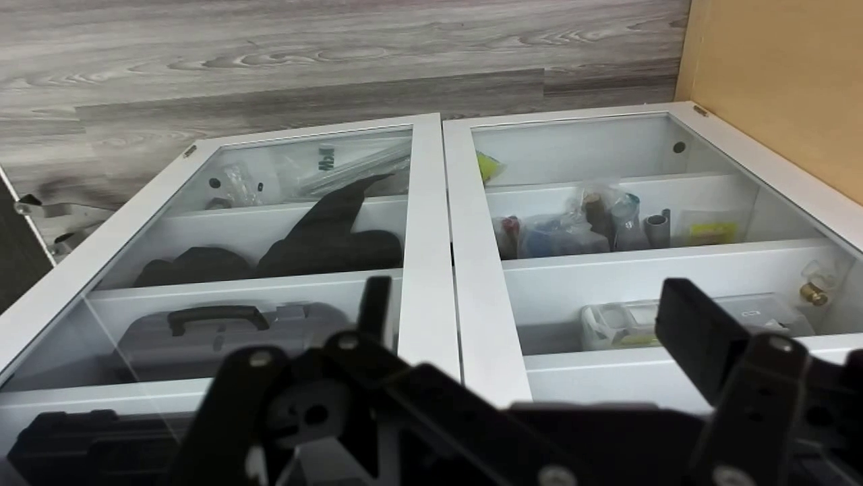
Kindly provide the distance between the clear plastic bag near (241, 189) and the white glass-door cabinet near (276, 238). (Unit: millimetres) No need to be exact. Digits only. 353
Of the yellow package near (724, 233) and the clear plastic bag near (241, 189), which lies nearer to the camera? yellow package
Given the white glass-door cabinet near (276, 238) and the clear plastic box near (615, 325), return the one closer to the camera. clear plastic box
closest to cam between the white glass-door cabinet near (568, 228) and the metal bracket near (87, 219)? white glass-door cabinet
